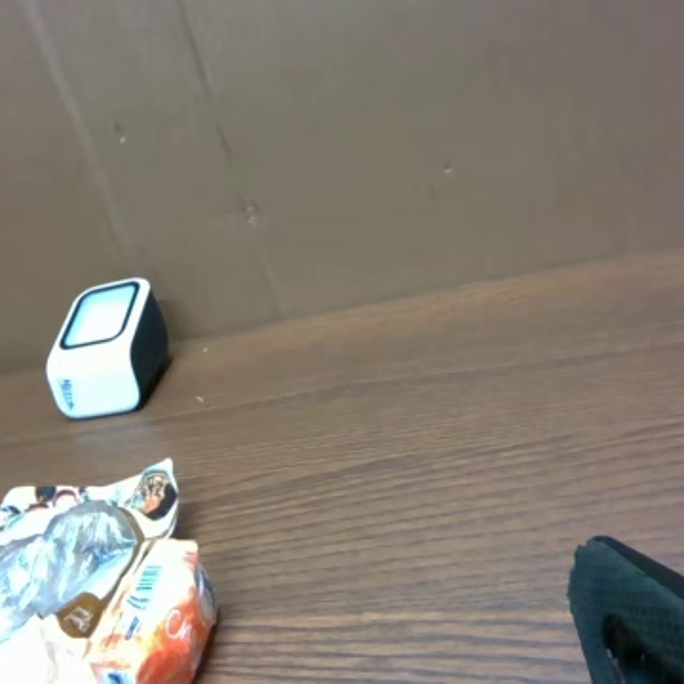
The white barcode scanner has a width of 0.115m.
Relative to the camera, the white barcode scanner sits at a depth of 0.557m.
